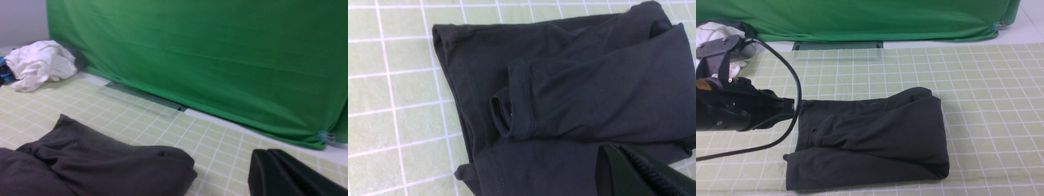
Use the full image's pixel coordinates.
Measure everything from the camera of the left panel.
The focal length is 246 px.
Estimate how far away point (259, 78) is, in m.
0.698
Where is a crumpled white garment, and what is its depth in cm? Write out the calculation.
Location: (41, 63)
Opposite edges: (13, 73), (71, 53)
Size in the image = sqrt((71 - 13)^2 + (73 - 53)^2) = 61 px
True size ≈ 19.9 cm
Distance = focal length * true size / size in the image = 246 * 19.9 / 61 = 80.3 cm
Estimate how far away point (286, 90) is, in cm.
67.9
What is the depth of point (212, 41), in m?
0.711
